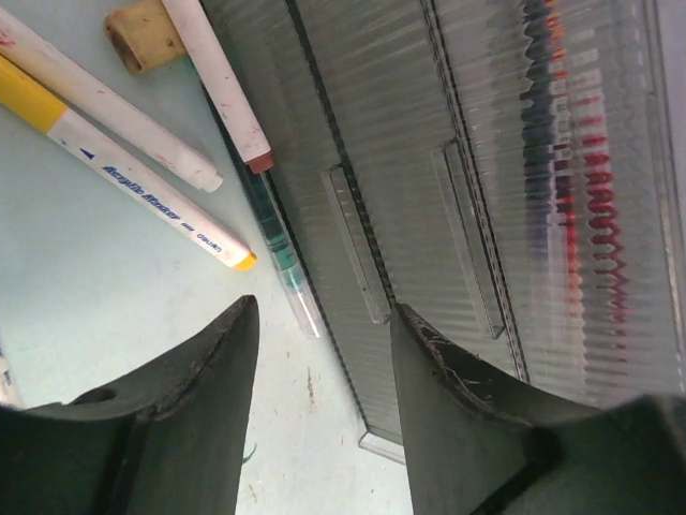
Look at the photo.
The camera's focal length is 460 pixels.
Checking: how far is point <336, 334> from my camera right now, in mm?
236 mm
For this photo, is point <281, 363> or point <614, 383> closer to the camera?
Point <614, 383>
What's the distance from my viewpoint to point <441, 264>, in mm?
175 mm
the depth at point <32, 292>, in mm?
152 mm
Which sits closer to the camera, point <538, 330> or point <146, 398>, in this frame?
Point <146, 398>
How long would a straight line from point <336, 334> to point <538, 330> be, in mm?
103 mm
